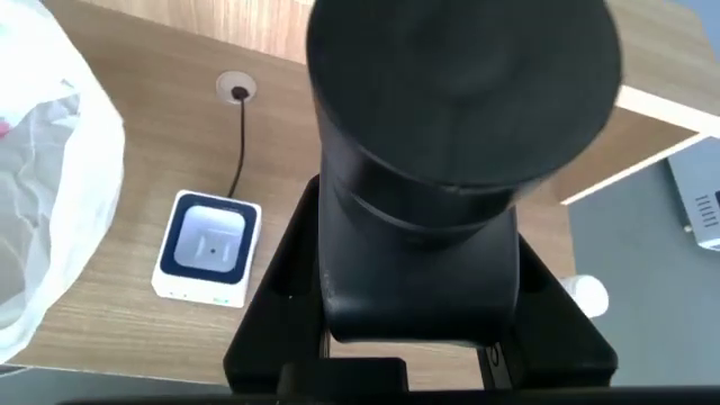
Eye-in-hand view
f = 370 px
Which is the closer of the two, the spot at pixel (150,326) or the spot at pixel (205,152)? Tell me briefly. The closer one is the spot at pixel (150,326).
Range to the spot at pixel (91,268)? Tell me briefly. Looks like 16.0 in.
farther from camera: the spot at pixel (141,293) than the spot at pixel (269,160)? No.
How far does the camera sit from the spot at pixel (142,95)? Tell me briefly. Close to 19.4 in.
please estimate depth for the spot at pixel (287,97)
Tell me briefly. I'd say 22.1 in.
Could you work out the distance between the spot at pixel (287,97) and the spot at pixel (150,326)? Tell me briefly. Close to 14.2 in.
